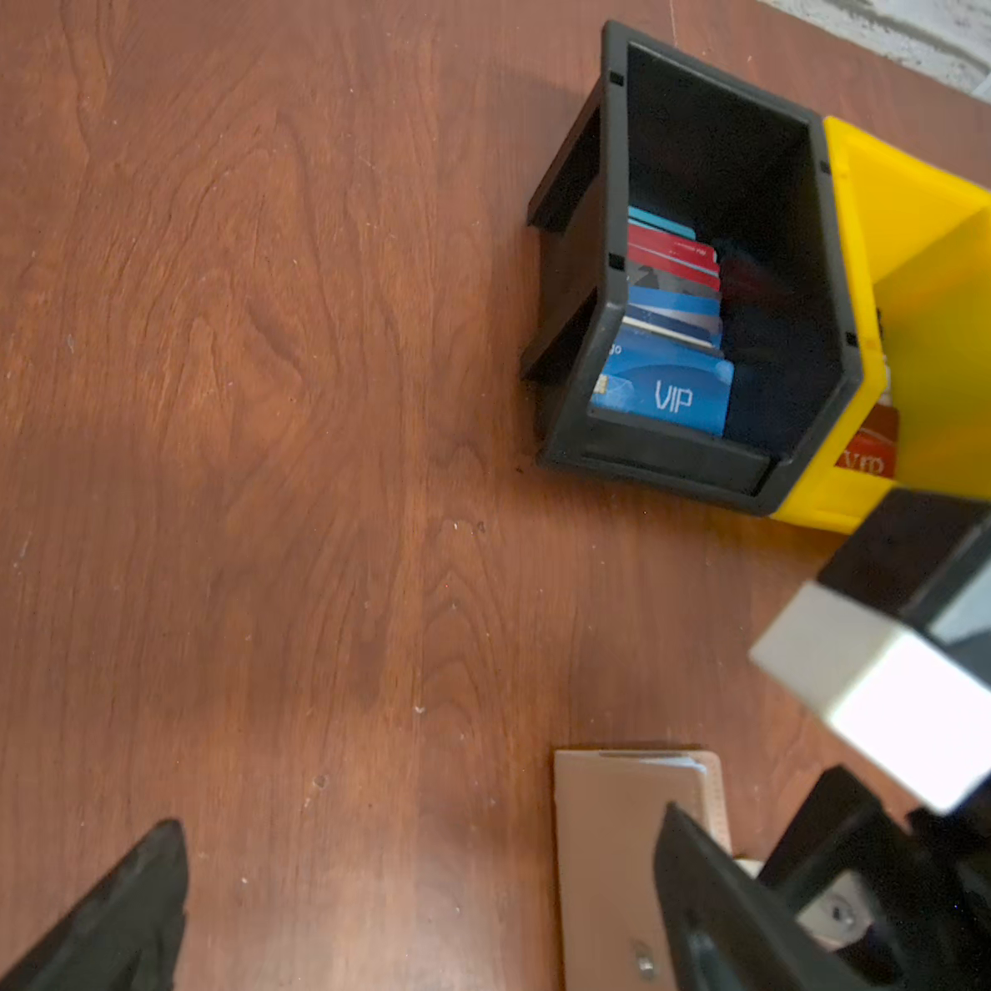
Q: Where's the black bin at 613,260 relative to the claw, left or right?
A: Right.
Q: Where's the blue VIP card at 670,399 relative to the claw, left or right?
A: Right.
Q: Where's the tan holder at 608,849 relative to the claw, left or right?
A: Right.
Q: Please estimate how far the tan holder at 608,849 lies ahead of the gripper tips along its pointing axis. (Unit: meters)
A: 0.067 m.
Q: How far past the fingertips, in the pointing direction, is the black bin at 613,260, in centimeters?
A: 16.8 cm.
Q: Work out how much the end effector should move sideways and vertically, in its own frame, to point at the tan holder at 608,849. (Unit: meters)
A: 0.067 m right and 0.100 m down.
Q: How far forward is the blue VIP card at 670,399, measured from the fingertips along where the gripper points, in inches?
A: 8.4 in.
